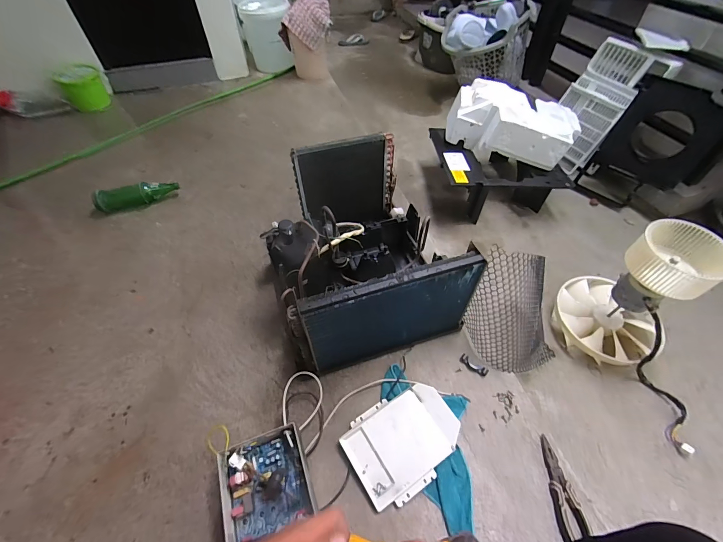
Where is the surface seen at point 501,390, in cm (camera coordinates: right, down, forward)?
(33.3, 28.4, 78.2)

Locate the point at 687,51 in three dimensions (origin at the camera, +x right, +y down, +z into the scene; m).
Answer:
(1.158, -0.780, 1.171)

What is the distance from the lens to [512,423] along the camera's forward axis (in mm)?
746

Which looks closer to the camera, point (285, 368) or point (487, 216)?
point (285, 368)

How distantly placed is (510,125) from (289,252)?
2.988 feet

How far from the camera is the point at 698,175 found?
1160 millimetres

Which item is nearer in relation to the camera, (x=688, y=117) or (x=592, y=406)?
(x=592, y=406)

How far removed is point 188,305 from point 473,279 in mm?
793

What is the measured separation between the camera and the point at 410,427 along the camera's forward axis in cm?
72.3

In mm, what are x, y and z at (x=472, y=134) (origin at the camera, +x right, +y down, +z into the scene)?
(427, -527, 1268)

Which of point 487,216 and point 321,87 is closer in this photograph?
point 487,216

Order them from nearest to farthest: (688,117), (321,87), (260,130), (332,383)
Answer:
(332,383) < (688,117) < (260,130) < (321,87)

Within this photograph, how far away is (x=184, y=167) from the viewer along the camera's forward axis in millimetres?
1428

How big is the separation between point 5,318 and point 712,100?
7.597 feet

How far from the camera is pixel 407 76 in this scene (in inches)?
89.26

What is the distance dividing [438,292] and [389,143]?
51.2 centimetres

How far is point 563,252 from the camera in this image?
3.838ft

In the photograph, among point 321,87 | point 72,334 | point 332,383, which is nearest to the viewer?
point 332,383

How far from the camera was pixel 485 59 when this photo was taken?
1.703 m

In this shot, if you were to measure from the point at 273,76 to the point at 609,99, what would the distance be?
5.797 ft

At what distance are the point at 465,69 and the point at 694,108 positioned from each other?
1069mm

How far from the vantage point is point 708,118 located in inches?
43.37

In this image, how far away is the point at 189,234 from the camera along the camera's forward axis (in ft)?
3.817
